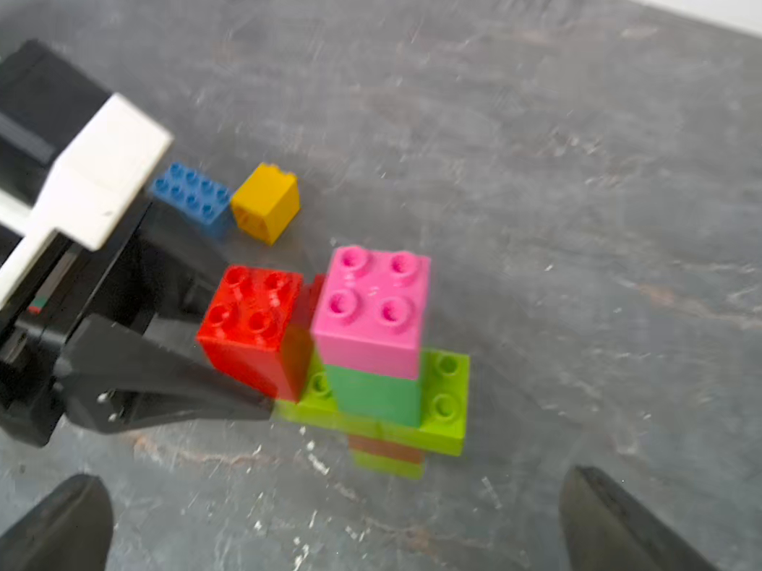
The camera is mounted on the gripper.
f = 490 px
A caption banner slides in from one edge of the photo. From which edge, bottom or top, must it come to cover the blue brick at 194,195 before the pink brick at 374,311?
Top
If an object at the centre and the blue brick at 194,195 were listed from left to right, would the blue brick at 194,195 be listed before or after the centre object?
Before
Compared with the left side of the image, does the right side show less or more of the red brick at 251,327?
Less
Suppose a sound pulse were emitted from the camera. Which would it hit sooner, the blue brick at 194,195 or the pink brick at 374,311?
The pink brick
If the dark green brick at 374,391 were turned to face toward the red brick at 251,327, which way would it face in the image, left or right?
Left
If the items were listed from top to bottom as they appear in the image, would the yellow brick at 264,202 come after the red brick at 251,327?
No
